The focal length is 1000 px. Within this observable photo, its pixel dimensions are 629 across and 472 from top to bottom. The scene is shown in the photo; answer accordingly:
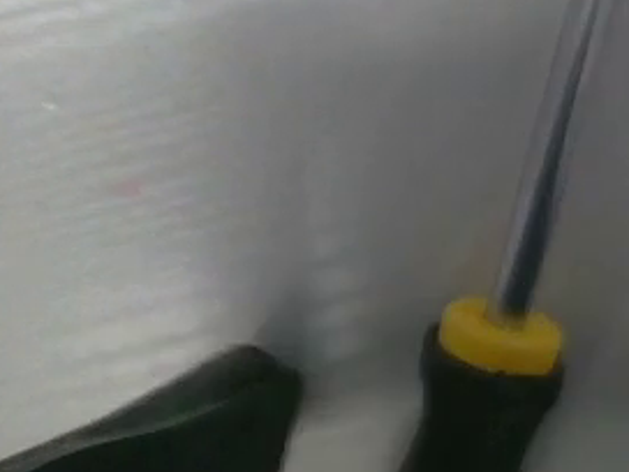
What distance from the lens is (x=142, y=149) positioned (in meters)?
0.154

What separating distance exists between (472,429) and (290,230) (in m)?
0.041

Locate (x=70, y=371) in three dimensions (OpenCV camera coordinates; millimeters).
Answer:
(-37, 21, 168)

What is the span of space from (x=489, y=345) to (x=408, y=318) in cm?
1.6

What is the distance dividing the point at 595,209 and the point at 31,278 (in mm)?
86

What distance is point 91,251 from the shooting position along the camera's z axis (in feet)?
0.528

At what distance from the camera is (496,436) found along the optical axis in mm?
149

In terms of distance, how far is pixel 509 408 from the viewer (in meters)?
0.148

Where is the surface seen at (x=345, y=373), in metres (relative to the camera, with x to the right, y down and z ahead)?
(0.006, 0.022, 0.161)

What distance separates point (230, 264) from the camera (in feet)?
0.519

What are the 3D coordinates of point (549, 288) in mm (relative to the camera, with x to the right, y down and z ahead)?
(36, 8, 151)

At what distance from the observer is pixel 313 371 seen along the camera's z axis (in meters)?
0.162

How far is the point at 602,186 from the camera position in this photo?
0.144m

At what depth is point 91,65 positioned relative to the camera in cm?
15.1

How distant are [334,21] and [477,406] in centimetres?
6.0

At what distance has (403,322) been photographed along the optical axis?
15.7 centimetres

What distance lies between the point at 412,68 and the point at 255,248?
37mm
